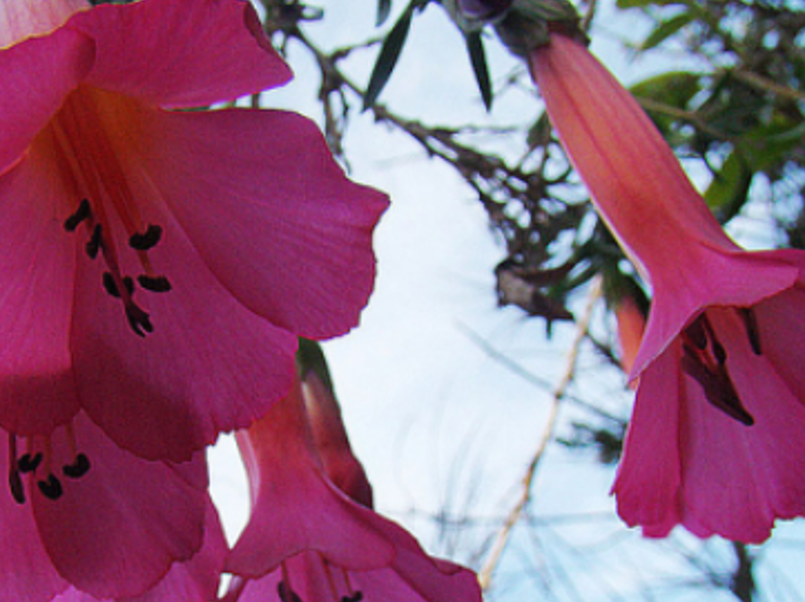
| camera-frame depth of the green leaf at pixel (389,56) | 174 mm |
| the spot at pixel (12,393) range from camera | 104 mm |
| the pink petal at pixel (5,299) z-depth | 107 mm |
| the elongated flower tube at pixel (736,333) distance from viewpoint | 142 mm |
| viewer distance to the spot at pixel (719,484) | 137 mm |
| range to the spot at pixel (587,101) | 147 mm |
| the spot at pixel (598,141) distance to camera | 141 mm |
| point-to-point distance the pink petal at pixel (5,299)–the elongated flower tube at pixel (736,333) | 91 mm |
